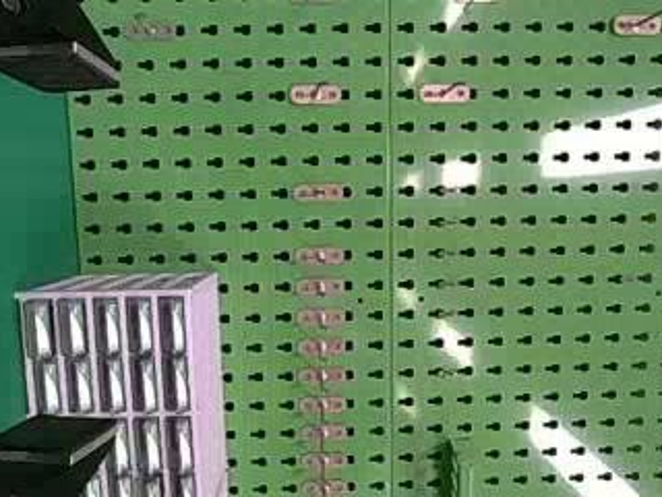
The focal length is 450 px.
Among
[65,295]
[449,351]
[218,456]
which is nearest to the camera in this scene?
[65,295]

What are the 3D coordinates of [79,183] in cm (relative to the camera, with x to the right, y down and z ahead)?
(-39.6, -10.3, 70.1)

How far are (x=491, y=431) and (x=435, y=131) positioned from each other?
51.2cm

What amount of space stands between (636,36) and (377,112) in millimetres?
420

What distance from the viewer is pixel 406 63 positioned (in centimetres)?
71.4

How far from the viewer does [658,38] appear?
69.1 cm

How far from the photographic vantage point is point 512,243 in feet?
2.372

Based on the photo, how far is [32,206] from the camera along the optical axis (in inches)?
23.71

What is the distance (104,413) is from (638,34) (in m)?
0.956

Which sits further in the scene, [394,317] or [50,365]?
[394,317]

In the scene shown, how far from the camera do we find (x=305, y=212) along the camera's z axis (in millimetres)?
712

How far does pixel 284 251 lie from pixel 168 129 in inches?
10.29

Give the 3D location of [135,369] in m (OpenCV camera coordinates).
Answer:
(-0.255, 0.158, 0.580)

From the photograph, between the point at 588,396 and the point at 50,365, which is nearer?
the point at 50,365

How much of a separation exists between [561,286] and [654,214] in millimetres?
192

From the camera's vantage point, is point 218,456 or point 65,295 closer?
point 65,295

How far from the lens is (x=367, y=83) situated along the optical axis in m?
0.692

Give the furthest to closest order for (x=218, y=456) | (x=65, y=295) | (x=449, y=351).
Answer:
(x=449, y=351) → (x=218, y=456) → (x=65, y=295)

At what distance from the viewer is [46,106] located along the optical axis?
0.638m

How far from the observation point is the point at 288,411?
745 millimetres

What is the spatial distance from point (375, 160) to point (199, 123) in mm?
282

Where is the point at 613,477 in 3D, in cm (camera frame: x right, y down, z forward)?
(49.4, 40.0, 77.0)

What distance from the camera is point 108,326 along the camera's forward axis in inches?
22.21
